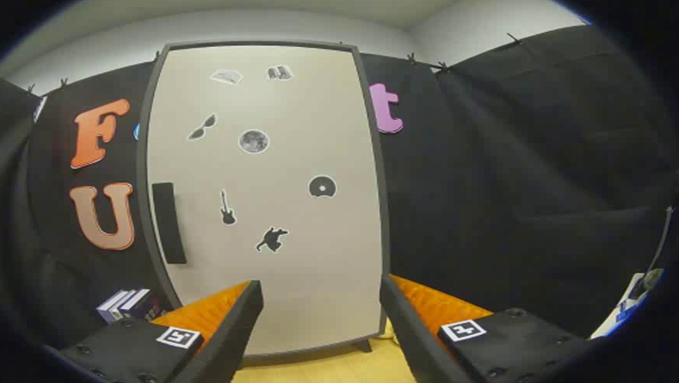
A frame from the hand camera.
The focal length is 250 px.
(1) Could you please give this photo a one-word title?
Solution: Gripper
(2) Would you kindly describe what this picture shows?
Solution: A gripper with orange and black fingers faces a pale, dark-framed door with a black handle and several black-and-white stickers, with black cloth and colourful letters on either side.
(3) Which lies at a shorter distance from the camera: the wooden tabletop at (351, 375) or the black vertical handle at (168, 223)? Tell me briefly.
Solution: Closer: the black vertical handle
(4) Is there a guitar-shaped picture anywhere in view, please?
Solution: Yes, there is a small guitar-shaped picture in view.
